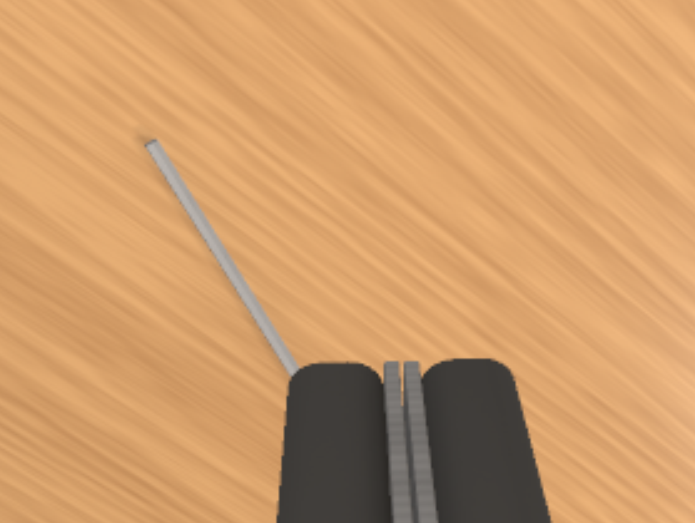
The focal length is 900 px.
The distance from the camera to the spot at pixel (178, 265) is 20.5 centimeters.
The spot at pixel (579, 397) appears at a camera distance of 22.3 centimeters.
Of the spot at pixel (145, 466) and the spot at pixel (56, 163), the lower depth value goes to the spot at pixel (56, 163).
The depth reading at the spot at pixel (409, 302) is 20.9 centimeters.
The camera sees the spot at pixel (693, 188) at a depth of 19.4 centimeters.
